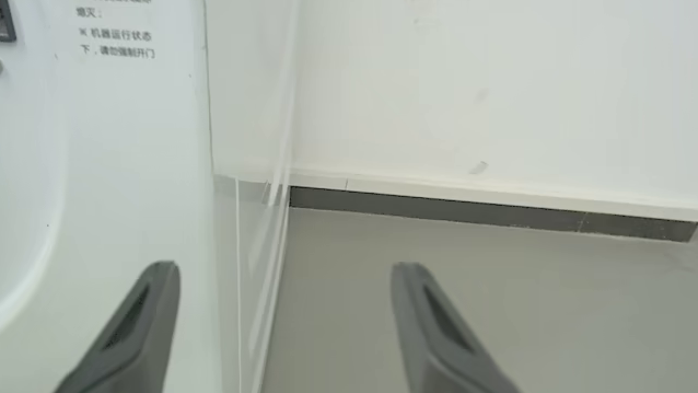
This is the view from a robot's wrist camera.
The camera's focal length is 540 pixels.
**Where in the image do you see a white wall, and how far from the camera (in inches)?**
<508, 24>, 31.1 in

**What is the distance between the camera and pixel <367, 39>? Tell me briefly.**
Pixel <367, 39> sits 31.9 in from the camera.

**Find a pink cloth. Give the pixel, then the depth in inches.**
I'd need a view that shows the pink cloth, and this one doesn't.

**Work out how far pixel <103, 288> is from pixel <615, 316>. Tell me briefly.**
distance from pixel <103, 288> to pixel <615, 316> is roughly 29.3 in

